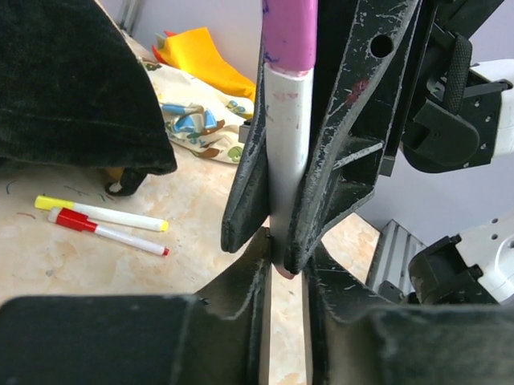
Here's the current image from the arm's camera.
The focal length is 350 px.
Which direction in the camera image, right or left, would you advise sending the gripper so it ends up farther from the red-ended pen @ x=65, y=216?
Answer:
right
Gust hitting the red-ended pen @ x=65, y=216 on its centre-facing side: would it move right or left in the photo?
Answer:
left
